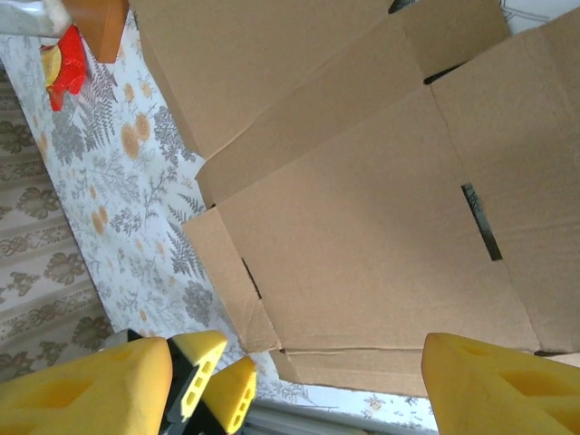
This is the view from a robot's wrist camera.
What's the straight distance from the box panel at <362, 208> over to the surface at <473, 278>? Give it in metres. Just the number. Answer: 0.072
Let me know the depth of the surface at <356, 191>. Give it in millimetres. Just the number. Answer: 218
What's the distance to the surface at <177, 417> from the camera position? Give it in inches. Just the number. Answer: 9.6
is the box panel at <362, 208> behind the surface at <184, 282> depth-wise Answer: No
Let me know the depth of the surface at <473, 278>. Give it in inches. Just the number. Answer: 7.3
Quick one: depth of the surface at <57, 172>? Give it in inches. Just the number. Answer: 24.5
